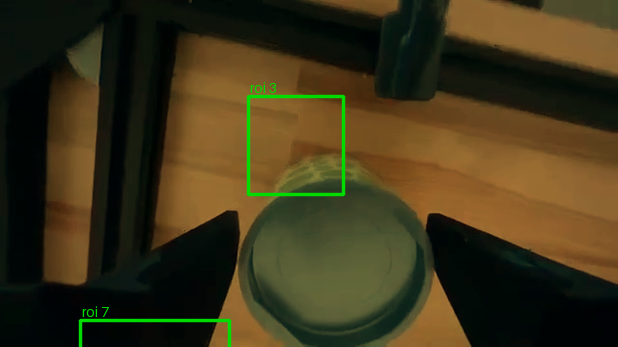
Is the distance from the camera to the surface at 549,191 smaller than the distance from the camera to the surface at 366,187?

no

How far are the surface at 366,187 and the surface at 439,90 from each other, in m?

0.069

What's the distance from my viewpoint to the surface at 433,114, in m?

0.139

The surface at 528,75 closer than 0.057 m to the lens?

no

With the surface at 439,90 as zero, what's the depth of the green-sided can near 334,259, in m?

-0.032

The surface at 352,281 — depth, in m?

0.105

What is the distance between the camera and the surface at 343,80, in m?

0.136

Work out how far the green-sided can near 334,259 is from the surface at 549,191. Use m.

0.115

